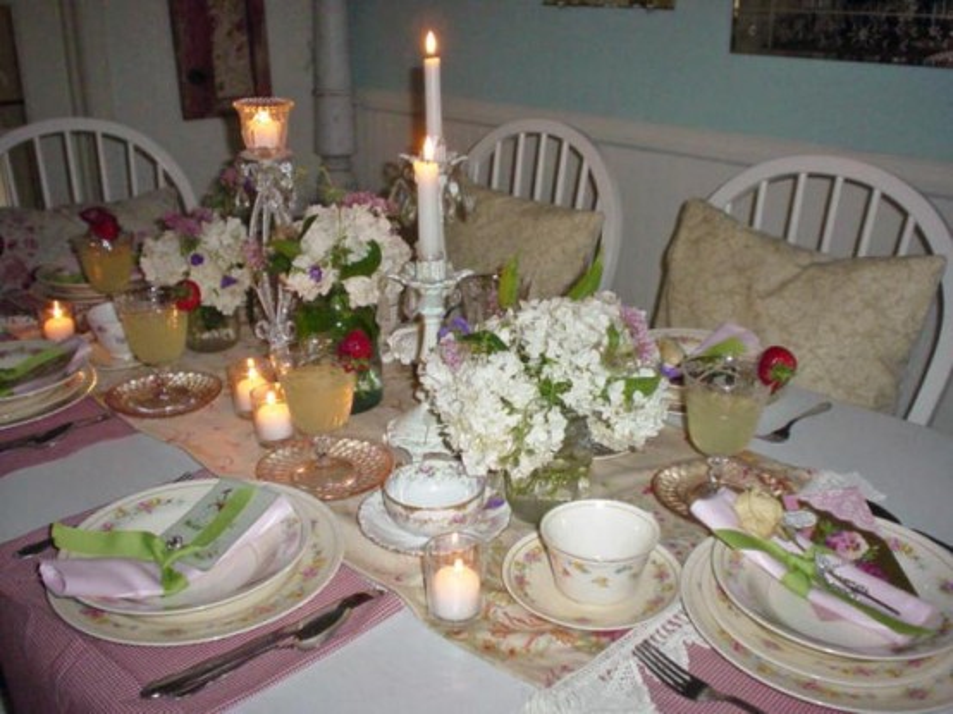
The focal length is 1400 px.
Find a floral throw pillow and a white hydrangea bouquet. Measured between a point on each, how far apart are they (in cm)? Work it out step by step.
Floral throw pillow: at (800, 303), depth ≈ 184.0 cm
White hydrangea bouquet: at (546, 382), depth ≈ 128.3 cm
Difference across the image ≈ 37.5 cm
Depth difference = 184.0 − 128.3 = 55.7 cm
Straight-line distance = √(difference across the image² + depth difference²) = √(37.5² + 55.7²) = 67.1 cm
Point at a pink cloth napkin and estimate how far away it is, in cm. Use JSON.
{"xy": [202, 585], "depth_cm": 129.5}
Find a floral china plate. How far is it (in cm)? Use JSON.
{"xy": [226, 618], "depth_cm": 124.9}
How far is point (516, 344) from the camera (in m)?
1.306
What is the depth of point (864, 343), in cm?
179.4
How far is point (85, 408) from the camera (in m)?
1.652
